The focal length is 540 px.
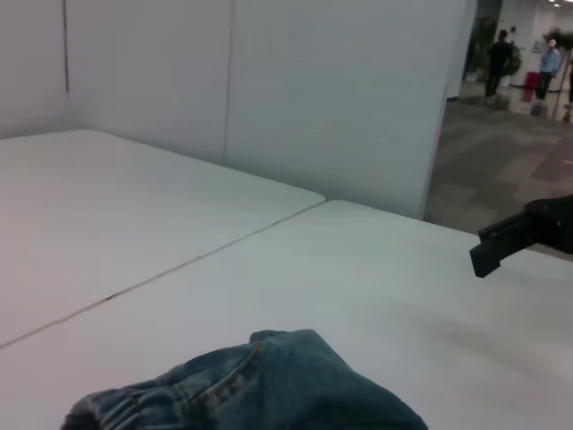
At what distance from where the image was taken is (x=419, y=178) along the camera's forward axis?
2.823ft

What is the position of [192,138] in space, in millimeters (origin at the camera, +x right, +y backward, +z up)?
(-169, -1048, 154)

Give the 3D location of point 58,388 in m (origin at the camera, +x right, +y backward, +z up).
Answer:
(-0.157, -0.390, -0.120)

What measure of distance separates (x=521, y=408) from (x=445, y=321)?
125mm

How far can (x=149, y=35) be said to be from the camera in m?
1.03

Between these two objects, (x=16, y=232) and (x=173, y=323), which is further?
(x=16, y=232)

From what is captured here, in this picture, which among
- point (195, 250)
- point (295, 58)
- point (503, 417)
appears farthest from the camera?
point (295, 58)

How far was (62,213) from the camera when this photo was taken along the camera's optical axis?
2.316ft

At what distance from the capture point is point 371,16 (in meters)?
0.83

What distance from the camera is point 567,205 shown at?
44.9cm

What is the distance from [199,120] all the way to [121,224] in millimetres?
394

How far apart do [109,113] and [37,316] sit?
0.73m

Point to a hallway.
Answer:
(527, 63)

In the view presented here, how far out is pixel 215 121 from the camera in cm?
101.3

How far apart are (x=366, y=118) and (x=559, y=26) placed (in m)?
3.84

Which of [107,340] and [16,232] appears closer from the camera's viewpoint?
[107,340]

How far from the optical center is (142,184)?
0.86m

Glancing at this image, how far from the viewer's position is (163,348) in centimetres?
44.6
